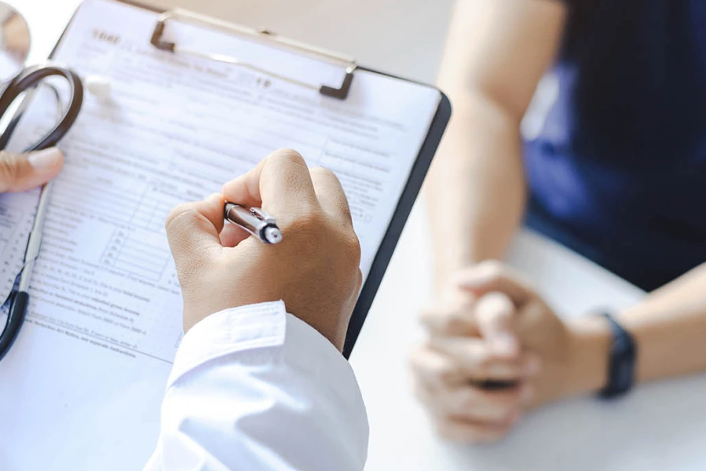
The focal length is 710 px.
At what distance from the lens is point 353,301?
46 cm

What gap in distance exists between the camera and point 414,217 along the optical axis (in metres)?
0.70

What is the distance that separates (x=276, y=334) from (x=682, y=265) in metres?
0.62

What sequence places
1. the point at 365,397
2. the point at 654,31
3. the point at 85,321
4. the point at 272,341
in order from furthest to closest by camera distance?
the point at 654,31 → the point at 365,397 → the point at 85,321 → the point at 272,341

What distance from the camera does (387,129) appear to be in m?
0.52

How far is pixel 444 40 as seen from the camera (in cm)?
162

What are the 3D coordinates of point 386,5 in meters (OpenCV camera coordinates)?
(0.08, -0.55, 1.68)

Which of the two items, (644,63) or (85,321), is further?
(644,63)

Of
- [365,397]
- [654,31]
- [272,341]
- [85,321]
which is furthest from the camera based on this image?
[654,31]

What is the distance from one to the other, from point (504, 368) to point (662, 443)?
142 millimetres

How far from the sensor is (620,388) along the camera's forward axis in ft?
1.96

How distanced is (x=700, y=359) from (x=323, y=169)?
1.24 feet

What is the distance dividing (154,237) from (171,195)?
0.03 m

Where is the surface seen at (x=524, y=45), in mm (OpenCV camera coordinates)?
(190, -210, 775)

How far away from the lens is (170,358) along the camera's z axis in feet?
1.53

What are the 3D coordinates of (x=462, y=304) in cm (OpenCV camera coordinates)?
(10, 6, 64)

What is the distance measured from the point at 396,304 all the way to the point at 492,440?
0.14 metres

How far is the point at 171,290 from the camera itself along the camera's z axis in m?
0.48

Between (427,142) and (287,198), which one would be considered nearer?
(287,198)

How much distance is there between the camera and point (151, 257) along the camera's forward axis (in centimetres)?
50

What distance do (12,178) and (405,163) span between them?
11.1 inches

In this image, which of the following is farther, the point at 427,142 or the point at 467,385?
the point at 467,385

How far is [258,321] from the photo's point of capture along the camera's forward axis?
15.6 inches
